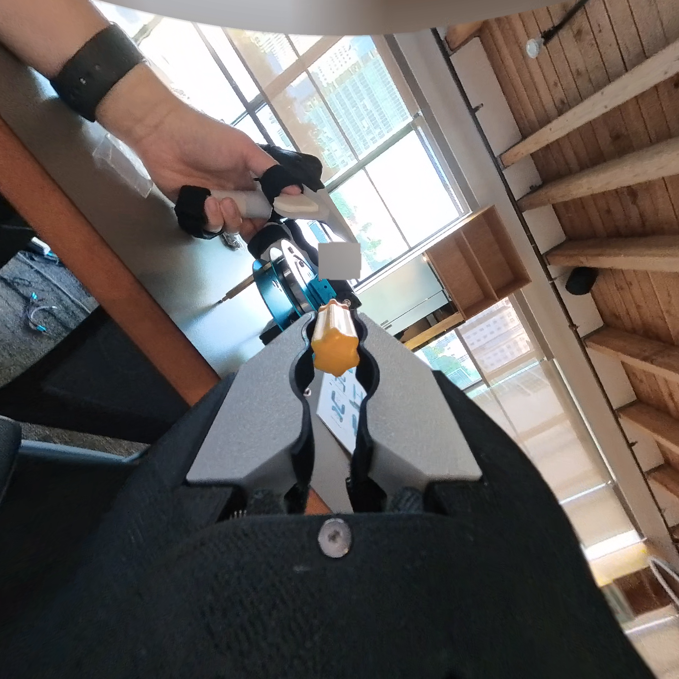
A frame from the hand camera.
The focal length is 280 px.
Operator: Compared with the surface at (634, 304), is the ribbed amber plastic screwdriver handle at (333, 345) closer to the camera?
Robot: Yes.
Operator: What is the distance between the camera and the assembly at (286, 290) (meters)? Number only.
Robot: 0.22
Operator: Give the depth of the surface at (577, 41) relative to the camera. (Unit: meters) Number only.
Robot: 2.05
Operator: Along the viewing direction, how far away is the surface at (523, 73) (meters)? Number only.
Robot: 2.57
